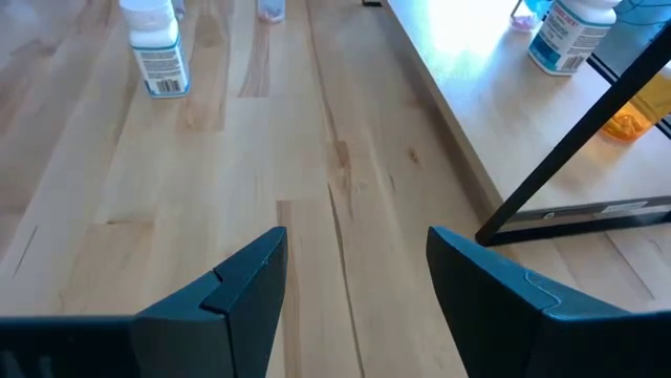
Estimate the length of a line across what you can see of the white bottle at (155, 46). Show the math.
Physical size: about 3.9 cm
Endpoints: (135, 52), (180, 40)
Apparent size = sqrt((180 - 135)^2 + (52 - 40)^2) = 47 px
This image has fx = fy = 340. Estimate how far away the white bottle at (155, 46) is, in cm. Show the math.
Depth = focal length * physical size / apparent size = 340 * 3.9 / 47 = 28.2 cm
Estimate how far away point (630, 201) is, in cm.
24.5
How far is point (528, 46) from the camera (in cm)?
36.7
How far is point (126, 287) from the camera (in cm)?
21.4
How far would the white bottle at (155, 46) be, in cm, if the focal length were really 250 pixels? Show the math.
Depth = focal length * physical size / apparent size = 250 * 3.9 / 47 = 20.7 cm
